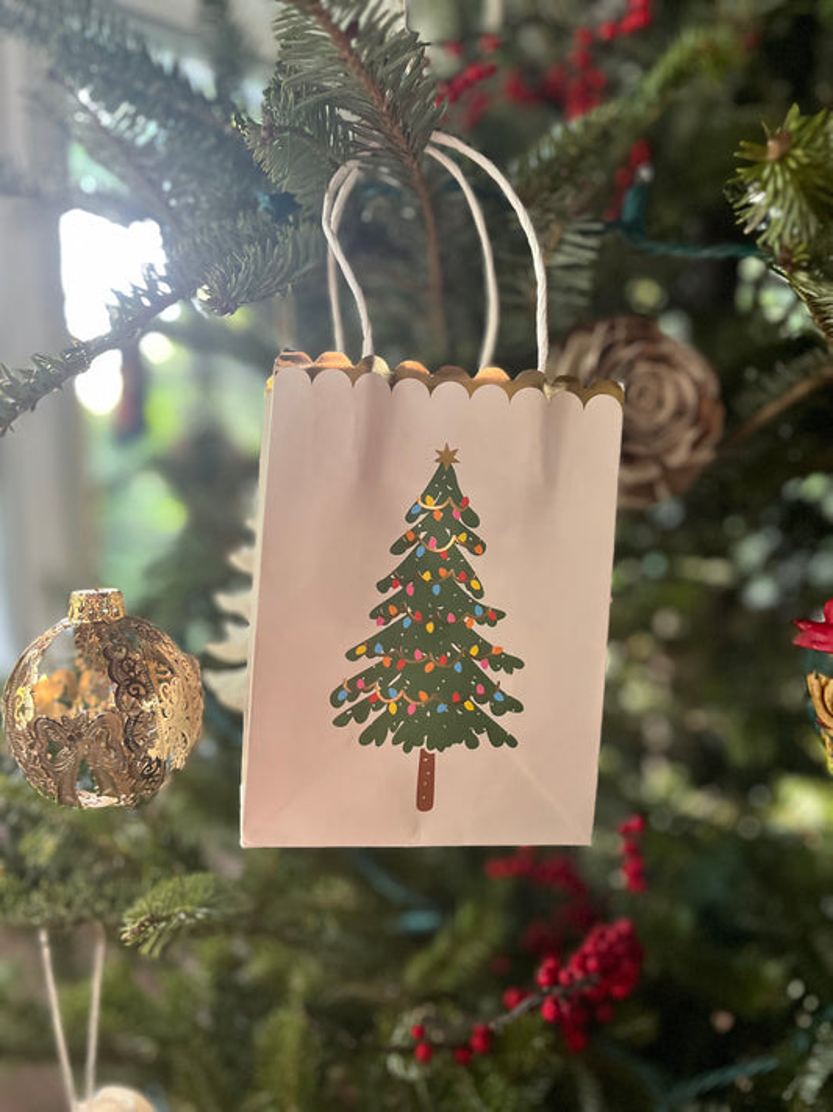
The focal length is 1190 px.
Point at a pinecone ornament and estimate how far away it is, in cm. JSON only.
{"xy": [650, 404], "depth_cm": 50.8}
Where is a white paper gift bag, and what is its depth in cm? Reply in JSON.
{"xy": [430, 607], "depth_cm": 39.4}
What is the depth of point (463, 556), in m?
0.395
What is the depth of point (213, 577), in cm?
65.1
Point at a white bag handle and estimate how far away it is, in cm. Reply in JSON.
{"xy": [491, 169], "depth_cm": 38.5}
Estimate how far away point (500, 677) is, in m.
0.401
